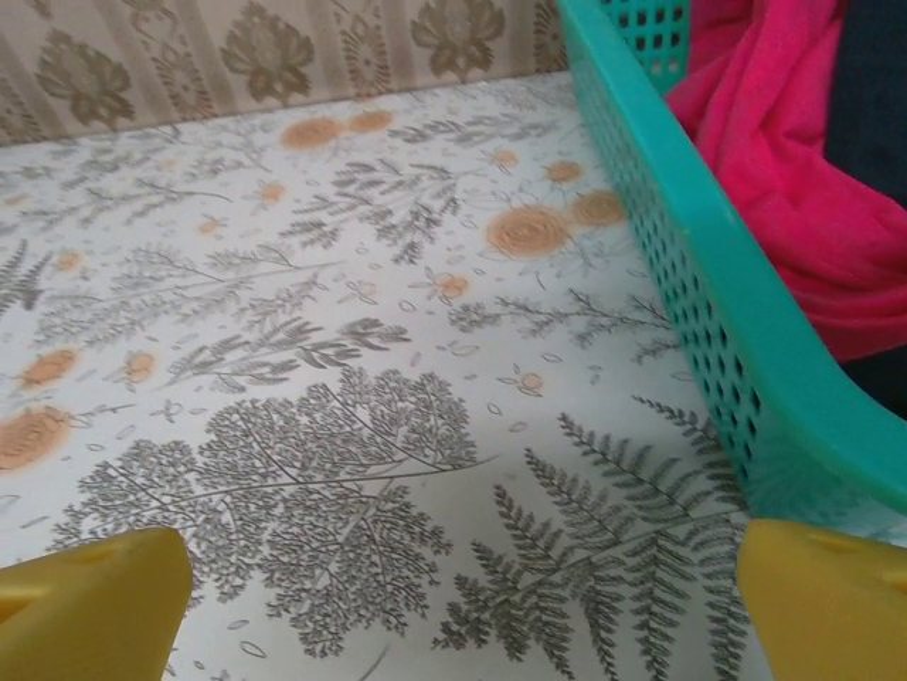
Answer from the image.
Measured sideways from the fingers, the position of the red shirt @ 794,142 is 10.5 cm to the right.
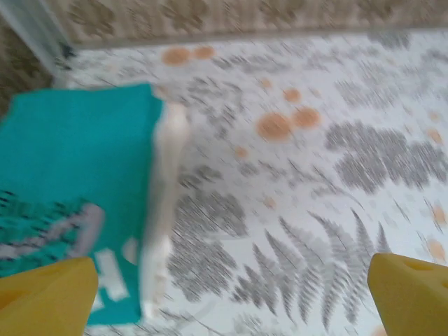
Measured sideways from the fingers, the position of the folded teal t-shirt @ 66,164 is 13.2 cm to the left.
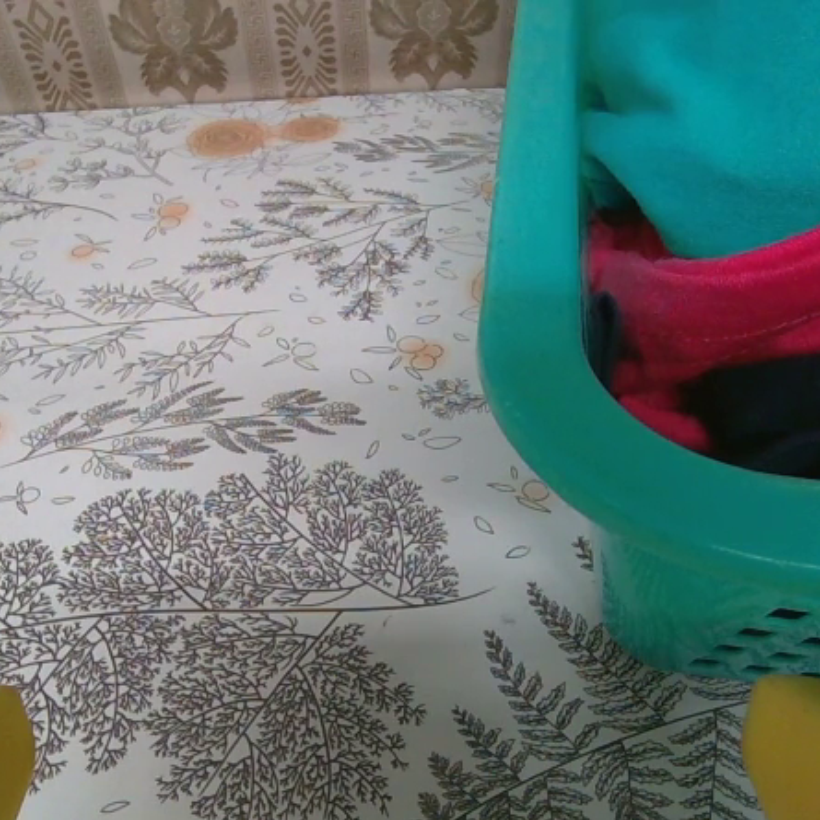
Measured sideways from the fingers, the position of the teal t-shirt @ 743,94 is 7.1 cm to the right.
